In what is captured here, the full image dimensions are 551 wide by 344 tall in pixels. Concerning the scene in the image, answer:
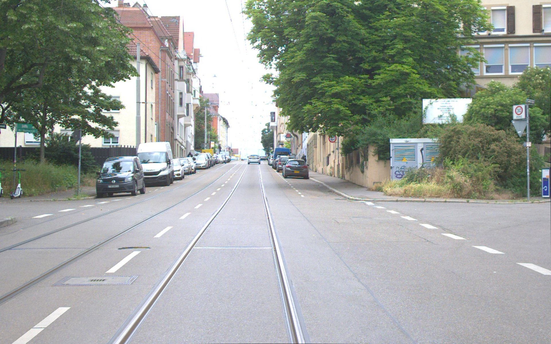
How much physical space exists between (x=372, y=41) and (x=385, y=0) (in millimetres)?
5389

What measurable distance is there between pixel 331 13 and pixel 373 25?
3.78m

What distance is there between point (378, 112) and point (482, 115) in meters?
7.36

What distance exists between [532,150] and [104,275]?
33.8 m

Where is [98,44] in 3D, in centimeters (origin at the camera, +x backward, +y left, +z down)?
(-3753, 671, -472)

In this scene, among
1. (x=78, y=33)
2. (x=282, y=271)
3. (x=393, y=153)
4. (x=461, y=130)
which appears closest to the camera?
(x=282, y=271)

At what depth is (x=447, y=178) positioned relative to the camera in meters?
42.3

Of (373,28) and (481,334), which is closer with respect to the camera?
(481,334)

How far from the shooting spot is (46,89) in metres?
50.9

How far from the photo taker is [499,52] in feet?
204

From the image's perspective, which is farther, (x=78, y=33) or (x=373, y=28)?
(x=373, y=28)

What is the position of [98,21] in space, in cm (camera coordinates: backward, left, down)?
(-3745, 669, -557)

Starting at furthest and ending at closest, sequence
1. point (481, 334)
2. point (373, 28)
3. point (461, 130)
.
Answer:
point (373, 28) > point (461, 130) > point (481, 334)

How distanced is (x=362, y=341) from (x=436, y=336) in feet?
2.86

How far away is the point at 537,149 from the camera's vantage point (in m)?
40.8

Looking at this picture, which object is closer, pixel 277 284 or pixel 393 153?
pixel 277 284

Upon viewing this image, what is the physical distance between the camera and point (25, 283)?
12071 millimetres

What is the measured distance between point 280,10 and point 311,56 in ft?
26.1

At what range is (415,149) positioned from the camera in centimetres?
4628

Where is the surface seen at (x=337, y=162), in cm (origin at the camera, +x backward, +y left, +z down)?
(-7547, -486, -43)

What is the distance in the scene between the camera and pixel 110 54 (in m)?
40.7

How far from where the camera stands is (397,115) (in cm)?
5032

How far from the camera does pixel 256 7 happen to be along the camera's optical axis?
56811 mm
